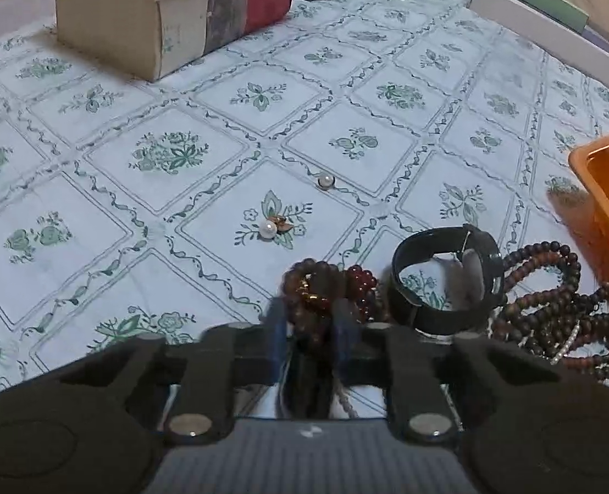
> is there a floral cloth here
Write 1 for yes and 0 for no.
1
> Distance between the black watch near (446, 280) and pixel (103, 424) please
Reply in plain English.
The Euclidean distance from the black watch near (446, 280) to pixel (103, 424) measures 19.9 centimeters.
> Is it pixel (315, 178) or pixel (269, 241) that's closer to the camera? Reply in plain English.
Pixel (315, 178) and pixel (269, 241) differ in depth, and the closer of them is pixel (269, 241).
